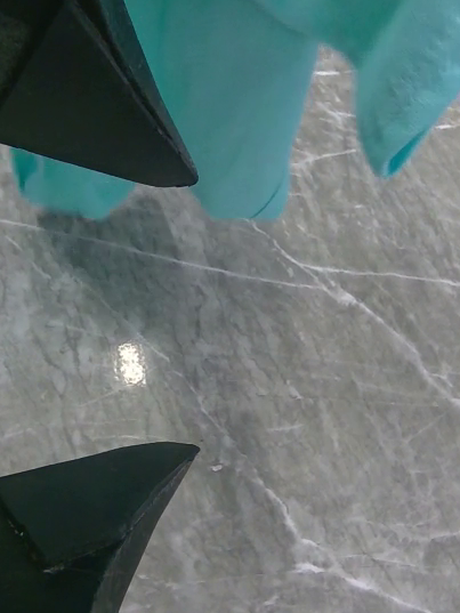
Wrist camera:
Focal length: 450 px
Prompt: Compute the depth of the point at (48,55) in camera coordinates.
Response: About 3.2 in.

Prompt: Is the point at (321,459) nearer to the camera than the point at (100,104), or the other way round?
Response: The point at (100,104).

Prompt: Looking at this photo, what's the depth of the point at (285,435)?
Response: About 13.0 in.

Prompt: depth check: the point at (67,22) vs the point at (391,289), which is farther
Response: The point at (391,289).

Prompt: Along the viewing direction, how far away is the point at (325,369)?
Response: About 14.2 in.

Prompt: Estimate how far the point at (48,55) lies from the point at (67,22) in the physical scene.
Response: About 0.4 in.

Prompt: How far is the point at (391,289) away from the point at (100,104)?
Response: About 14.2 in.

